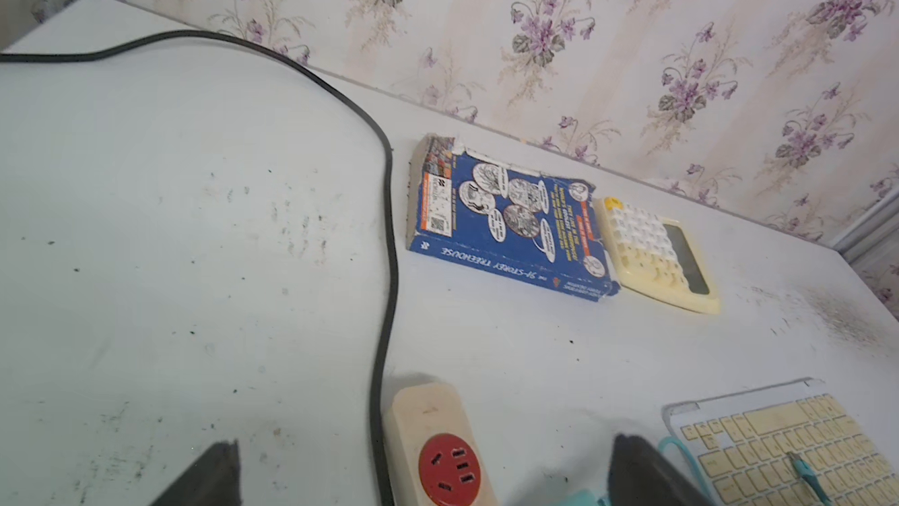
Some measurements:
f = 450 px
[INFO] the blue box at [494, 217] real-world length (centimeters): 19.9
